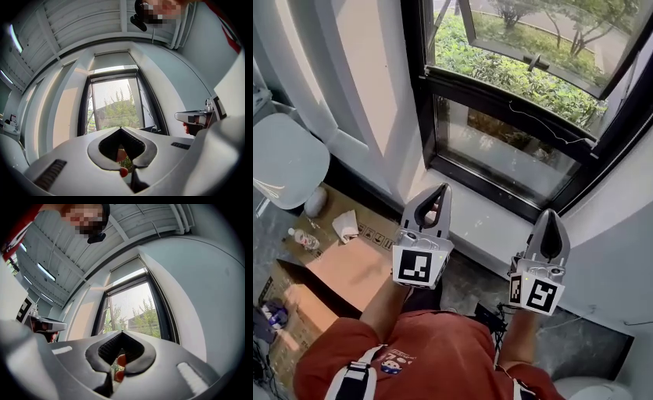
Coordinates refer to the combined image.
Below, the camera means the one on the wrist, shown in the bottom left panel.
Question: Tell me if pixel (94, 293) is beyond 500 millimeters from the camera.
Answer: yes

Question: How far does the camera sit from the tall pane at (133, 311)?
Answer: 756 millimeters

Question: Compute the norm of the vector from pixel (134, 287) to the tall pane at (133, 311).
Answer: 356 millimeters

Question: Report the depth value at pixel (69, 307).
Answer: 2303 millimeters

Question: Need to know the nearer one: pixel (127, 261) or pixel (114, 318).
Answer: pixel (114, 318)

Question: Judging from the image, how far is pixel (69, 307) from pixel (127, 261)?
Answer: 3229 millimeters

Question: between pixel (134, 287) and pixel (155, 300) which is further from camera
Answer: pixel (134, 287)

